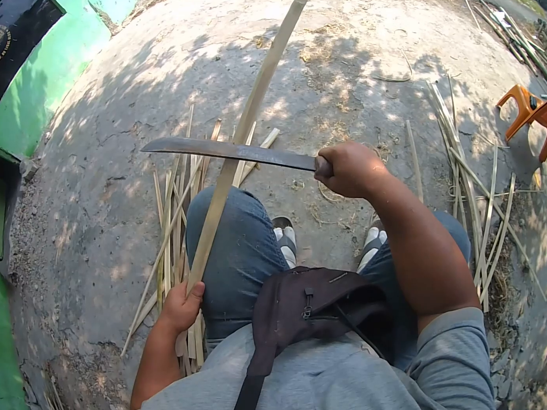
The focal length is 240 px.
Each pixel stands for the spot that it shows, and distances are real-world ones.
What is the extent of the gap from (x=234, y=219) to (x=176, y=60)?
130.0cm

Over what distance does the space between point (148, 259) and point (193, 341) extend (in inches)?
13.39

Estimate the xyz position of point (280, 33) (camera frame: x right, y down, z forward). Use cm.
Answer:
(1.4, -31.2, 35.8)

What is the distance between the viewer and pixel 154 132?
1000 millimetres

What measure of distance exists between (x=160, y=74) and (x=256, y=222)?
125.3cm

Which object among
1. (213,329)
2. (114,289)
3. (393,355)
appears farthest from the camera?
(114,289)

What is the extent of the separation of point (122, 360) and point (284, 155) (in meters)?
0.998

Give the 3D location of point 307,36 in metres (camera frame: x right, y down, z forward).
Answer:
(0.199, -0.964, 1.117)

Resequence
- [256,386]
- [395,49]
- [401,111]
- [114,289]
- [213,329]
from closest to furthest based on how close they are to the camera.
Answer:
[256,386] < [213,329] < [114,289] < [401,111] < [395,49]

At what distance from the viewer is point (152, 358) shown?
1.037ft

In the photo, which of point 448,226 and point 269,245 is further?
point 269,245

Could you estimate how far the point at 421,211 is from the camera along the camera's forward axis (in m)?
0.292

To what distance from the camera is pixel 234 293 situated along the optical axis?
0.392 metres

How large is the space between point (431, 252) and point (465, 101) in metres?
1.136

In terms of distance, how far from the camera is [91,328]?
72.5cm

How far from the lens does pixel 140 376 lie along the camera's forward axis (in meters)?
0.300

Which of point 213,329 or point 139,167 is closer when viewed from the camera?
point 213,329

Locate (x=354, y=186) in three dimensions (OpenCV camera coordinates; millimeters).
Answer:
(122, -29, 348)

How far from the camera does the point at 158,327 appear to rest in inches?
13.56

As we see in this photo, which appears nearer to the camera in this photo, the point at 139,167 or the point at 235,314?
the point at 235,314

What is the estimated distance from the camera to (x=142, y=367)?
1.015ft

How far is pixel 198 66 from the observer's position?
114.2 cm

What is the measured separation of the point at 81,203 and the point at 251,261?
1.018m
